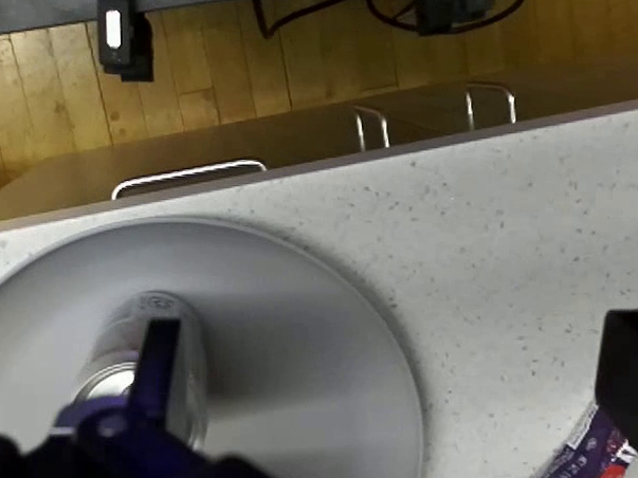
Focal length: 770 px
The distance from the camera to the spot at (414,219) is 16 in.
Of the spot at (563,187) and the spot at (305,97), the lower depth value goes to the spot at (563,187).
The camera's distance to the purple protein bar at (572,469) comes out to 17 in.
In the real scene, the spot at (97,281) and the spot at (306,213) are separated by 4 in, point to point.
